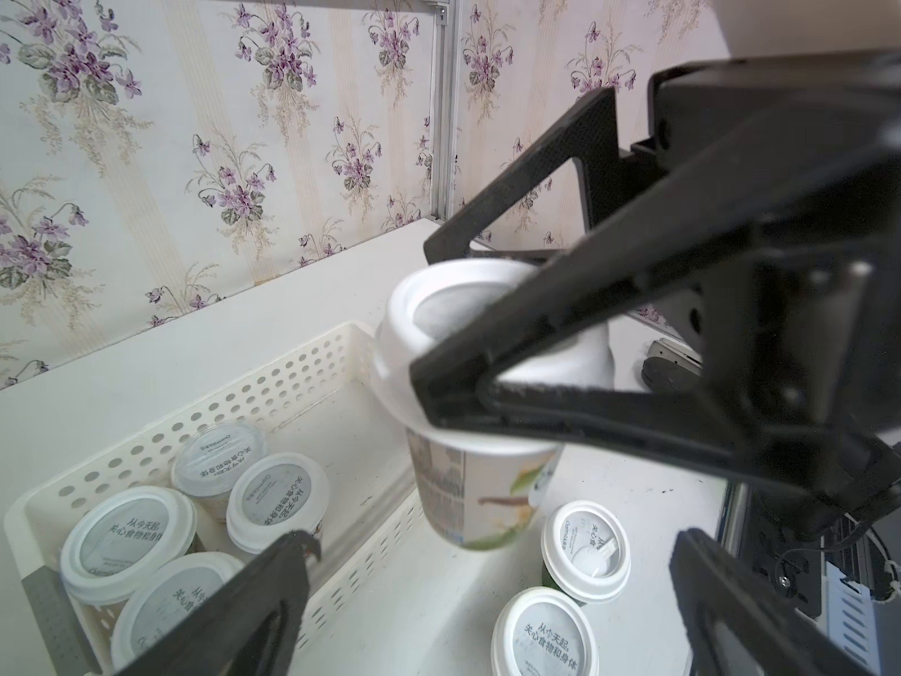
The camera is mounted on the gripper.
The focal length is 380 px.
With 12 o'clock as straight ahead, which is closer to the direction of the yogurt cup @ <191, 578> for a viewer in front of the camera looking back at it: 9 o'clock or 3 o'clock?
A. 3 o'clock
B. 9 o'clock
A. 3 o'clock
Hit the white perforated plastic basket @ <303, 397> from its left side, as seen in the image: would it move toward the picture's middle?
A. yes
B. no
A. yes
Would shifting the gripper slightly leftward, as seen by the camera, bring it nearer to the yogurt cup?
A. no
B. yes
B. yes
